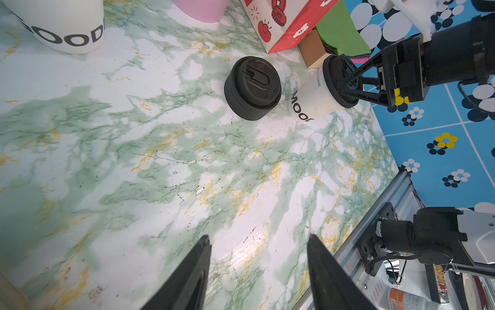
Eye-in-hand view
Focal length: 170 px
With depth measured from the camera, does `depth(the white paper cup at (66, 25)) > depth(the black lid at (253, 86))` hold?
no
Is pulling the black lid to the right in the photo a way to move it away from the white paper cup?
yes
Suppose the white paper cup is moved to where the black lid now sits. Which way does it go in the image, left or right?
right
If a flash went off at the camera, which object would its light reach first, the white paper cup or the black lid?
the white paper cup
